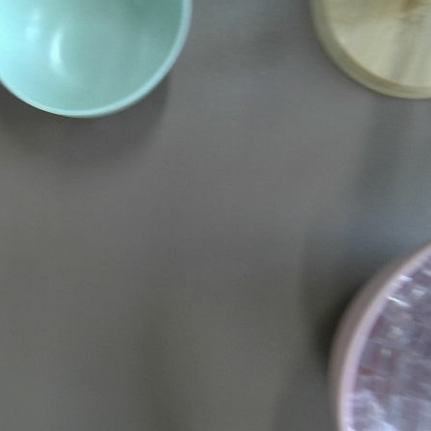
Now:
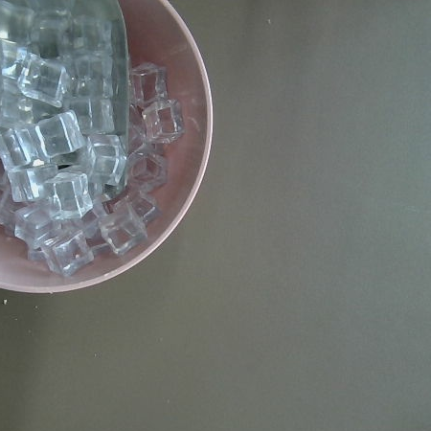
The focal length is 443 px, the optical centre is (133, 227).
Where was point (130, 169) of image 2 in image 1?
out of view
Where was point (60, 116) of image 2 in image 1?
out of view
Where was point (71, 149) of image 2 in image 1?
out of view
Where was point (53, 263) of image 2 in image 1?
out of view
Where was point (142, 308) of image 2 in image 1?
out of view
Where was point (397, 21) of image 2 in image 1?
out of view
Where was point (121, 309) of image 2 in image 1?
out of view
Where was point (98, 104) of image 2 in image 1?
out of view
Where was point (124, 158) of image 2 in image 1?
out of view
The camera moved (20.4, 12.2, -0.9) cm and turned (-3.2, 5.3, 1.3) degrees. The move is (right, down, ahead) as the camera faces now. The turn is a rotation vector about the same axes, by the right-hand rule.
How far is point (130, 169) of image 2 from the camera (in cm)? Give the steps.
Same point in image 1: out of view, so can't triangulate
Estimated depth ≈ 30.3 cm
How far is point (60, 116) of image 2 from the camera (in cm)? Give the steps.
Same point in image 1: out of view, so can't triangulate
Estimated depth ≈ 25.2 cm
